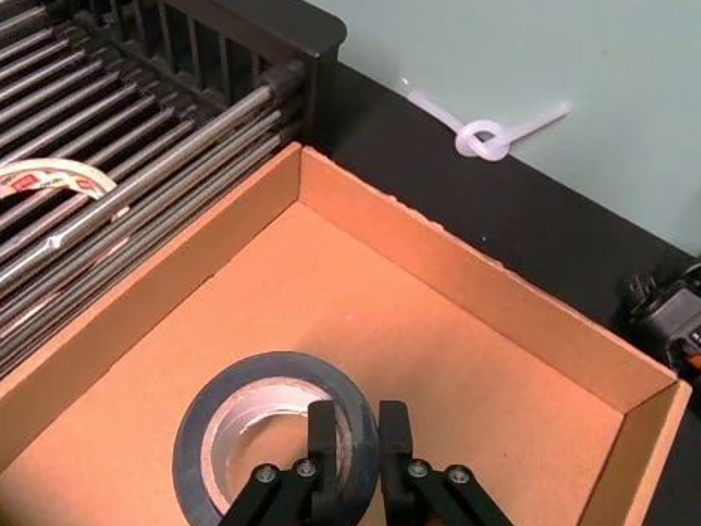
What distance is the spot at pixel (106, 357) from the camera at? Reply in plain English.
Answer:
The camera sees the spot at pixel (106, 357) at a depth of 9.6 in.
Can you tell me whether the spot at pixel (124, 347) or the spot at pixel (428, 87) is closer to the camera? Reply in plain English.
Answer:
Looking at the spot at pixel (124, 347) and the spot at pixel (428, 87), the camera sits closer to the spot at pixel (124, 347).
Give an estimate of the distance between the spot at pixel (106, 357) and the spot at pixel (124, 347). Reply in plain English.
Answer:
Measured in 3D, the distance from the spot at pixel (106, 357) to the spot at pixel (124, 347) is 0.4 in.
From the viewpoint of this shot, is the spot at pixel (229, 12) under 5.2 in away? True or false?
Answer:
False
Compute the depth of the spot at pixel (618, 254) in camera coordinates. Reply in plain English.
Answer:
The spot at pixel (618, 254) lies at roughly 12.3 in from the camera.
